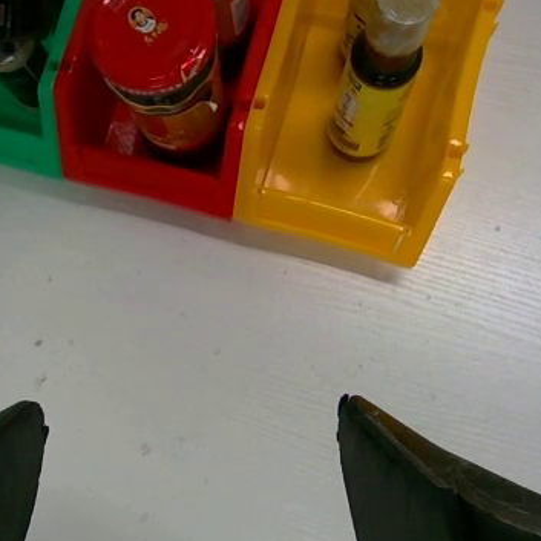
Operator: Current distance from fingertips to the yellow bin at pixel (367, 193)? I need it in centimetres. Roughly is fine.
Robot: It's 30 cm.
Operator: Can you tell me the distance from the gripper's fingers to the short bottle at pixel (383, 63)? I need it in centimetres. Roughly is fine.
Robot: Approximately 23 cm.
